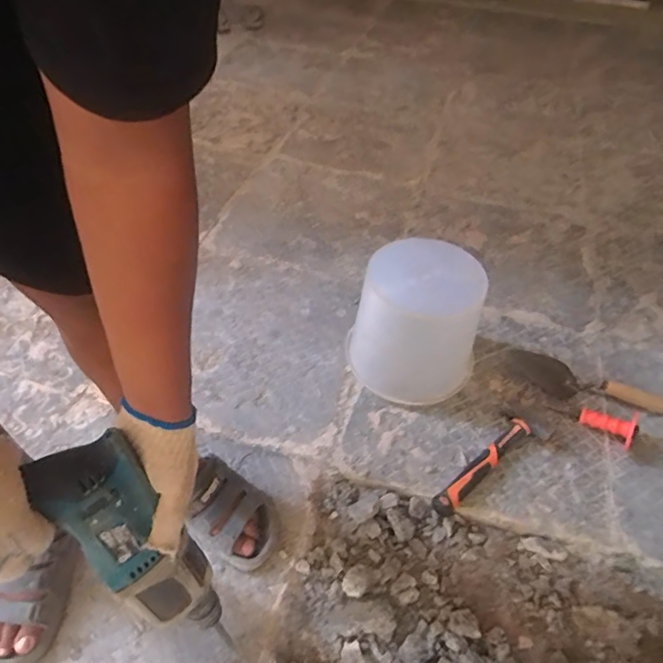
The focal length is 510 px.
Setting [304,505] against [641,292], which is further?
[641,292]

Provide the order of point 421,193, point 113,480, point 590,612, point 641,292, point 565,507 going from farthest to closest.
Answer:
1. point 421,193
2. point 641,292
3. point 565,507
4. point 590,612
5. point 113,480

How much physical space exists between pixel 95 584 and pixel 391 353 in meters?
0.614

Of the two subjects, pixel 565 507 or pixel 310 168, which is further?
pixel 310 168

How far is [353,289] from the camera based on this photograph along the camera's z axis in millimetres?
1274

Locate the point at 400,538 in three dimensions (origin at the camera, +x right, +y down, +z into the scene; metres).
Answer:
(0.116, 0.348, 0.852)

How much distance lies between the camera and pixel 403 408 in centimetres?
101.1

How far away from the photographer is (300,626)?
766mm

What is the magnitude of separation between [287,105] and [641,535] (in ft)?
5.993

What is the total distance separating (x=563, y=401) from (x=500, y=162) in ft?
3.341

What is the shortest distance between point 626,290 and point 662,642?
821mm

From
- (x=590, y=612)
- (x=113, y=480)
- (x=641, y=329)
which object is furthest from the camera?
(x=641, y=329)

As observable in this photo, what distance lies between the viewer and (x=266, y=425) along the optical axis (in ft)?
3.234

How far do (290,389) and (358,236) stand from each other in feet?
1.794

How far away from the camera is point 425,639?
0.754 metres

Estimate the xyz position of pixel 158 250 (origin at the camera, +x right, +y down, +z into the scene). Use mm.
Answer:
(-123, -57, 358)

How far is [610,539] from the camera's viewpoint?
0.858 meters

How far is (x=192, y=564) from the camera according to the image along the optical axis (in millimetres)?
553

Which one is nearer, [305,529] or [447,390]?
[305,529]

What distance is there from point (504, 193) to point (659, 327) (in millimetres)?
750

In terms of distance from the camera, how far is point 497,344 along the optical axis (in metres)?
1.133

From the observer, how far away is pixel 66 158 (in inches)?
13.26

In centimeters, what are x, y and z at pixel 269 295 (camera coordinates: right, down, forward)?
(-15.0, -8.8, 123.1)
